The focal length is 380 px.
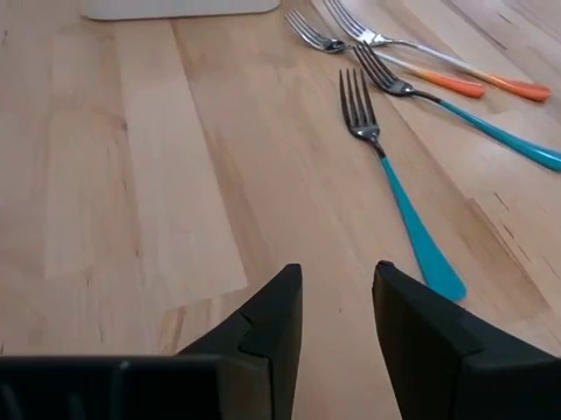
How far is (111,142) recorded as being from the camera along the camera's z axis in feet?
0.811

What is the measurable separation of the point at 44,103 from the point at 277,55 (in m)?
0.174

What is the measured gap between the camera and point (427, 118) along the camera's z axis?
0.884 ft

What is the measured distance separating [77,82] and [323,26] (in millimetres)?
211

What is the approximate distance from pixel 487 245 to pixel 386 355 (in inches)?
5.64

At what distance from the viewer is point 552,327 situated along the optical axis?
6.85 inches

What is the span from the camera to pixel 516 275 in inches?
7.51

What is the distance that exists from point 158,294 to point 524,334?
0.576 ft

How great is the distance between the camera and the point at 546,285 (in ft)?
0.616

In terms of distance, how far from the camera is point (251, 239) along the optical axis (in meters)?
0.204

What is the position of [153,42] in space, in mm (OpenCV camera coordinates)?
(-104, -139, 321)

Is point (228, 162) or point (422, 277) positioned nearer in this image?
point (422, 277)

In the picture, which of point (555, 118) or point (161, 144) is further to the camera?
point (555, 118)

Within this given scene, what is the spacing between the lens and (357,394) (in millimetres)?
156

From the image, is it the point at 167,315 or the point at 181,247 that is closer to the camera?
the point at 167,315

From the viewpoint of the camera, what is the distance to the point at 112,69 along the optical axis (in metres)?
0.296

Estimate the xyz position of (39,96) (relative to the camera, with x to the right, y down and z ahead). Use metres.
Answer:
(-0.167, -0.079, 0.274)
